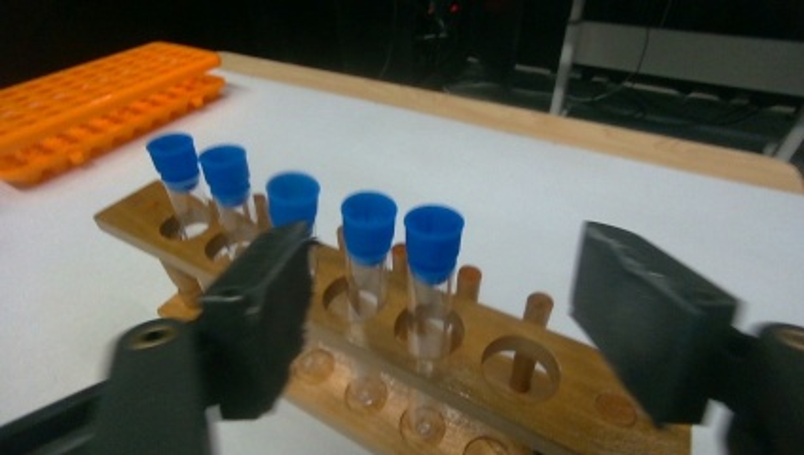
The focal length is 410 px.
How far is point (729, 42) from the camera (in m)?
1.31
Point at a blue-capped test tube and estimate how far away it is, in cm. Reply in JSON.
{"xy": [171, 148], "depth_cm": 15.4}
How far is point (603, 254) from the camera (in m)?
0.08
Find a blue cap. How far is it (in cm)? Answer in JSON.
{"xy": [433, 222], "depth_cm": 11.6}
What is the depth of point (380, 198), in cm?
10.8
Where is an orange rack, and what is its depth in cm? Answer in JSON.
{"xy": [82, 109], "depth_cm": 37.5}
